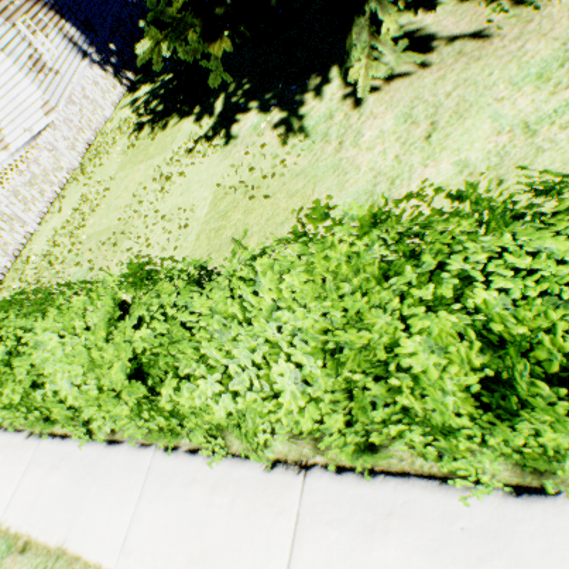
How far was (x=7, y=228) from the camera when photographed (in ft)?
34.6

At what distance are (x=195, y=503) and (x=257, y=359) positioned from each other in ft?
7.60

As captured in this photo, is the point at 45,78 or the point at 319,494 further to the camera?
the point at 45,78

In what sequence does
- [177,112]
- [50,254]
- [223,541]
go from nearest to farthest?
[223,541], [50,254], [177,112]

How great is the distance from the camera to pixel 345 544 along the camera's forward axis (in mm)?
3278

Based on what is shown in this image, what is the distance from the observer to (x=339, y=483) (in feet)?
11.7

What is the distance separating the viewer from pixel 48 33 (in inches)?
619

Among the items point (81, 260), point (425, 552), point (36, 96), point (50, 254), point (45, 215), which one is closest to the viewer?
point (425, 552)

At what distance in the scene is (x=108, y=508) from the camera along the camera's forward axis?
4.44 meters

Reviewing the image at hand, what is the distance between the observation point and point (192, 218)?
24.2 ft

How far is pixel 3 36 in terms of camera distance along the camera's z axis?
1317 cm

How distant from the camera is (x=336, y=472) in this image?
3.62 metres

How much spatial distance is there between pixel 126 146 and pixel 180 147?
2.95 meters

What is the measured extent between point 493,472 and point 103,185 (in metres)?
10.1

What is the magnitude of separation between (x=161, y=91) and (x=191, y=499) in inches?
466

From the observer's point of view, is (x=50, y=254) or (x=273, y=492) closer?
(x=273, y=492)

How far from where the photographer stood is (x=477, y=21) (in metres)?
6.61

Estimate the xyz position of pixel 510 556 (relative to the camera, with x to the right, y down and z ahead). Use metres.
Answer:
(1.29, 1.60, 2.86)

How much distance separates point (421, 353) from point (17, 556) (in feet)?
17.0

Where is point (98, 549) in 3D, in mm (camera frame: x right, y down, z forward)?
(-1843, 2609, 4194)

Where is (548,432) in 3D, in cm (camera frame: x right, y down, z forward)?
(120, 69, 230)

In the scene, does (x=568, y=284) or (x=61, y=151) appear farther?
(x=61, y=151)

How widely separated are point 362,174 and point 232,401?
4.09m
